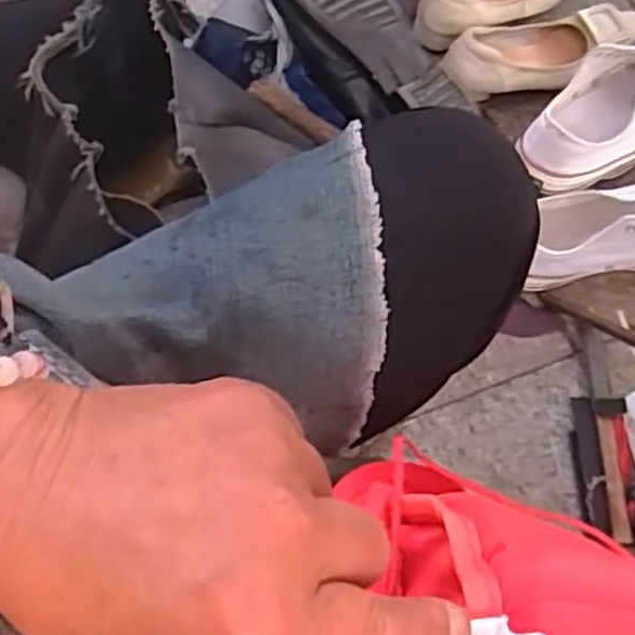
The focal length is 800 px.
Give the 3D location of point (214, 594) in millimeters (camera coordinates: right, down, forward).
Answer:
(-24, 64, 198)

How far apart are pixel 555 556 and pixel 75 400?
0.16 meters

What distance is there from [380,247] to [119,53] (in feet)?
1.25

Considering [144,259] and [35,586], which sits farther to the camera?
[144,259]

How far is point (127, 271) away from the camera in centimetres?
35.6

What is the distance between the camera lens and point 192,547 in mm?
203

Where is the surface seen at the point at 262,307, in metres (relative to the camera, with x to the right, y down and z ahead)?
(-0.023, -0.005, 0.342)

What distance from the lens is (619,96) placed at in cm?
79.3

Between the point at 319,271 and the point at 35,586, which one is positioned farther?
the point at 319,271

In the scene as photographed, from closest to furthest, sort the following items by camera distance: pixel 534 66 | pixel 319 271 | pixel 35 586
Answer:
pixel 35 586 < pixel 319 271 < pixel 534 66

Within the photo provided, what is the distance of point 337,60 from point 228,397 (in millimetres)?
558

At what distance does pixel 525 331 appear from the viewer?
2.490 feet

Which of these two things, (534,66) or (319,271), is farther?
(534,66)

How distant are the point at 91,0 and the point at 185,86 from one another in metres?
0.10

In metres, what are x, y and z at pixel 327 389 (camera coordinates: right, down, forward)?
(0.005, 0.031, 0.363)

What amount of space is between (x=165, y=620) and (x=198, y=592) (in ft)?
0.03

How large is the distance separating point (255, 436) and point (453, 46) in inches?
27.23

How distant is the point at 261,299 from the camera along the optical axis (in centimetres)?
34.1

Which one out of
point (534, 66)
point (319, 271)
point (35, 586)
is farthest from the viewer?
point (534, 66)

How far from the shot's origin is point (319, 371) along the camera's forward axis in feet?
1.17

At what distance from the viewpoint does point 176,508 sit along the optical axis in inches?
8.20

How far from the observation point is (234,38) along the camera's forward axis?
0.75 meters

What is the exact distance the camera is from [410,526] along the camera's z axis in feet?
1.06
